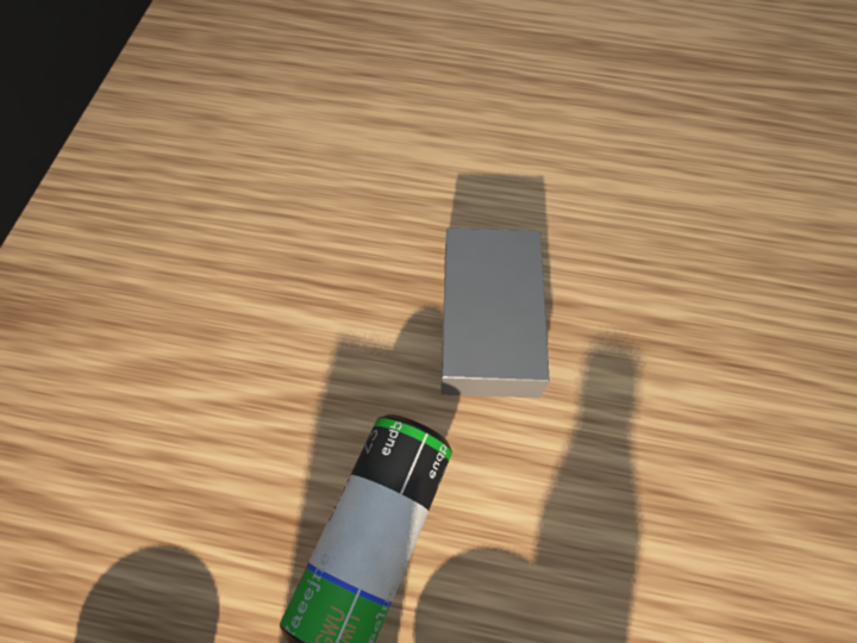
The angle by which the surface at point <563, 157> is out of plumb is 90°.
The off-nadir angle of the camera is 25°.
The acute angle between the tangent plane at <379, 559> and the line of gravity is 62°.
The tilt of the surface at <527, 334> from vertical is 90°.
